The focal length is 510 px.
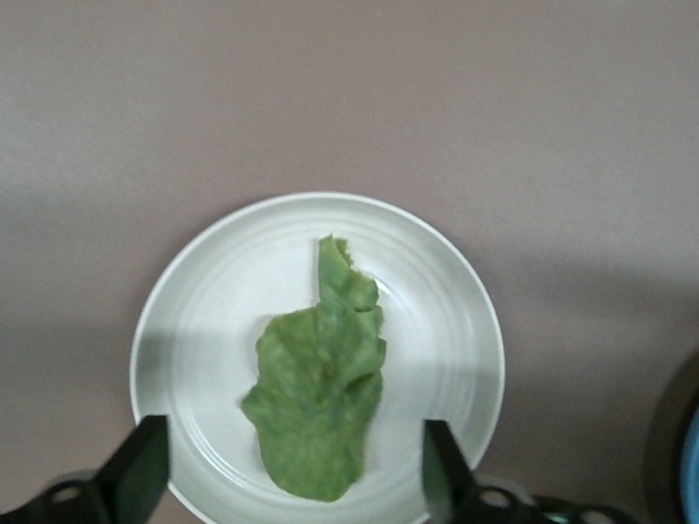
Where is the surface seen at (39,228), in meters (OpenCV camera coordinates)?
(-0.168, -0.018, 0.266)

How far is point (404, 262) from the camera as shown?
0.276 meters

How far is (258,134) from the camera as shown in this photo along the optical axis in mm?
275

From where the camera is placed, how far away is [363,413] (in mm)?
282

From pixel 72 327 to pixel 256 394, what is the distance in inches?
4.29

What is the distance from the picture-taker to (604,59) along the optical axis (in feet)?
0.970

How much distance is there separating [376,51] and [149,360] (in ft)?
0.679

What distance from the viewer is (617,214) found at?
305mm

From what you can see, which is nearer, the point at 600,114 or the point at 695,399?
the point at 600,114

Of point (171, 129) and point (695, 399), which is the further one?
point (695, 399)

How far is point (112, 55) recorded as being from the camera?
0.859 feet

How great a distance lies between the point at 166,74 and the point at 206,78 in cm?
2.2

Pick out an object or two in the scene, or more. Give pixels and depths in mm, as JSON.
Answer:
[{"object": "lettuce", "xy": [317, 390], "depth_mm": 276}, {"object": "beige-white plate", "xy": [200, 318], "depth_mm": 268}]

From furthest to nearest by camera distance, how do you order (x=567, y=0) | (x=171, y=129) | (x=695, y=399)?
(x=695, y=399) → (x=567, y=0) → (x=171, y=129)

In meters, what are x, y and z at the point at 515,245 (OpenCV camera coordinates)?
(0.097, -0.010, 0.299)

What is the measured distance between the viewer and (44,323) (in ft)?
0.889

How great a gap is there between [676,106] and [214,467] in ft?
1.109

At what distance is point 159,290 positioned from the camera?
25.1 cm
